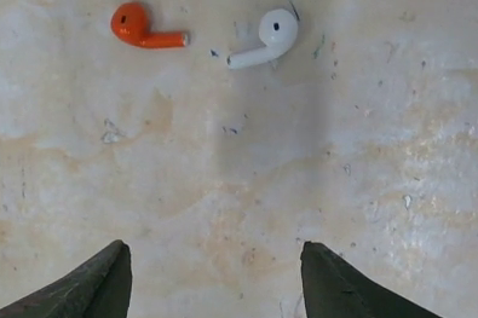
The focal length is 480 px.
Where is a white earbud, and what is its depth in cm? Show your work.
Location: (265, 39)
Edges: (246, 67), (293, 13)
Apparent span = sqrt((293 - 246)**2 + (67 - 13)**2) = 72 px
True span ~ 2.9 cm
Depth = focal length * true span / apparent span = 480 * 2.9 / 72 = 19.3 cm
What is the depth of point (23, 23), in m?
0.214
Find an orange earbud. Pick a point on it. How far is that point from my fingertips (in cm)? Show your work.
Where the fingertips would meet: pixel (219, 249), depth ~ 14.9 cm
Orange earbud: pixel (143, 27), depth ~ 19.8 cm
Forward = object depth - fingertip depth = 19.8 - 14.9 = 4.9 cm
Right of the fingertips ~ -3.3 cm
Down from the fingertips ~ -8.6 cm
Total distance = sqrt(forward**2 + right**2 + down**2) = sqrt(4.9**2 + (-3.3)**2 + (-8.6)**2) = 10.4 cm
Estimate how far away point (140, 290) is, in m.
0.248
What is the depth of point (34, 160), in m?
0.234
